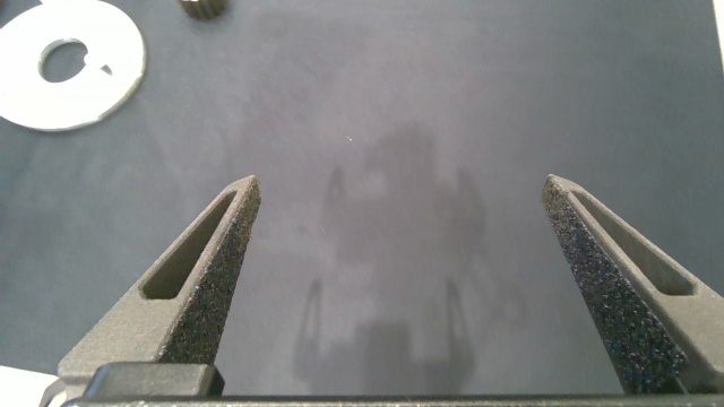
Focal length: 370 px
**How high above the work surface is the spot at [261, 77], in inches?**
Its height is 0.0 inches.

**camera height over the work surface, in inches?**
The camera is at 11.4 inches.

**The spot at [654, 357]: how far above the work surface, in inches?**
Its height is 8.3 inches.

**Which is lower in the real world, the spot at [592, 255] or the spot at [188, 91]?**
The spot at [188, 91] is lower.

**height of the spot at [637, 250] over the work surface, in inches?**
It's 7.9 inches up.

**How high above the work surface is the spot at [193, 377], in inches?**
Its height is 8.8 inches.

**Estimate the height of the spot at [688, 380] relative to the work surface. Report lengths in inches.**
Its height is 8.6 inches.

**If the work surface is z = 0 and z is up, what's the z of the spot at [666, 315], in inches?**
Its height is 8.5 inches.

